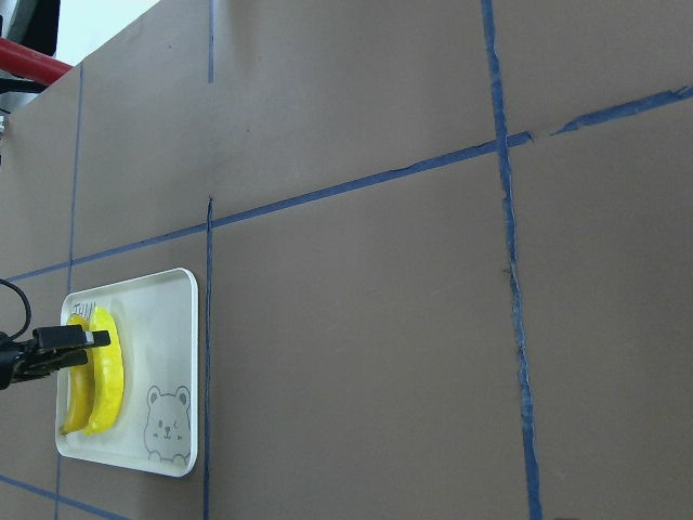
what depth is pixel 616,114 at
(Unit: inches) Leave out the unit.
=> 14.7
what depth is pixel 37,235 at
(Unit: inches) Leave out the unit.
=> 39.6
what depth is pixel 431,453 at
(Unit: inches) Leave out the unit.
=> 17.1
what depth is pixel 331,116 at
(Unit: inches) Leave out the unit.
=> 21.7
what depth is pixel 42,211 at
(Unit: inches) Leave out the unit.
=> 39.6
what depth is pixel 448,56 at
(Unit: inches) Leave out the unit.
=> 18.5
